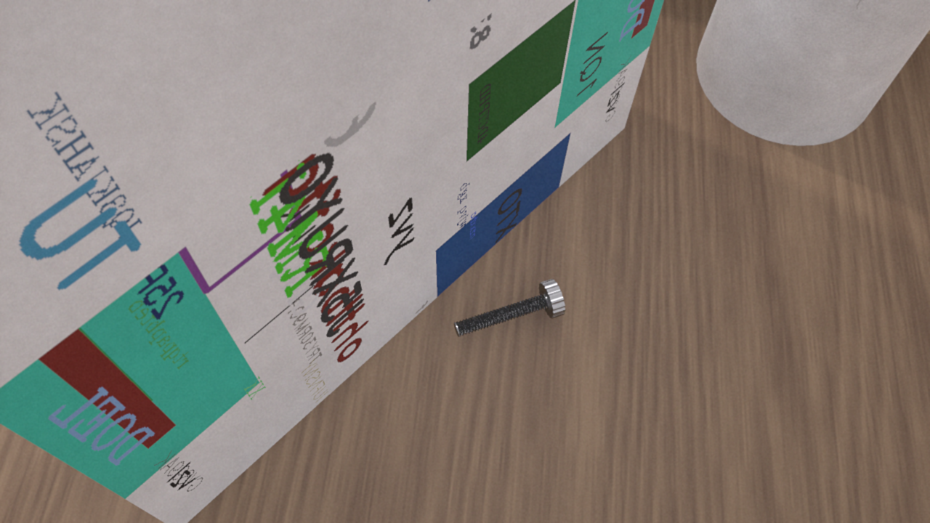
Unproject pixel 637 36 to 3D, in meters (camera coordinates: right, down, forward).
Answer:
(0.052, -0.067, 0.249)

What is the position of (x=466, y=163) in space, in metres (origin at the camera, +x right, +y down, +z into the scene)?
(0.000, -0.025, 0.216)

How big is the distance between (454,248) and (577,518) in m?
0.086

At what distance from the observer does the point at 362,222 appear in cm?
19.3

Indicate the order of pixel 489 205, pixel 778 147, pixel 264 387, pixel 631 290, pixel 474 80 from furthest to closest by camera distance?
pixel 778 147
pixel 631 290
pixel 489 205
pixel 264 387
pixel 474 80

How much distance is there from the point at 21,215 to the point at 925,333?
0.852ft

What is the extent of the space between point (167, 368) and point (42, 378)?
0.102ft

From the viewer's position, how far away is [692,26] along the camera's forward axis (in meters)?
0.325

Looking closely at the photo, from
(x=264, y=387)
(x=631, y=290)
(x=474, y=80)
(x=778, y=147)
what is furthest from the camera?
(x=778, y=147)

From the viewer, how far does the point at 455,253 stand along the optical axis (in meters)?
0.254

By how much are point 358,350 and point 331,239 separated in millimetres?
67

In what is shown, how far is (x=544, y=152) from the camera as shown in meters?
0.254

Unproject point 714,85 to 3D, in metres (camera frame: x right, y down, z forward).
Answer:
(0.091, -0.064, 0.301)

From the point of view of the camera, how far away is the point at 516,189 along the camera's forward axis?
0.843 ft

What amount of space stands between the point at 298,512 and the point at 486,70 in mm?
135

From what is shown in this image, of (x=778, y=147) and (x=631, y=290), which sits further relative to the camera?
(x=778, y=147)

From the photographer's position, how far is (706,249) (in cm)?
27.9

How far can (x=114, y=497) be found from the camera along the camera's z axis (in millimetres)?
238

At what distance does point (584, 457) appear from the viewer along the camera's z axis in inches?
9.67

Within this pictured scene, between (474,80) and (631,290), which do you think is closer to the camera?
(474,80)

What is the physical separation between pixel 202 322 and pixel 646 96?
199 millimetres

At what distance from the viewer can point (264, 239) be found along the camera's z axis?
0.165 m

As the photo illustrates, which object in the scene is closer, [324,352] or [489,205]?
[324,352]
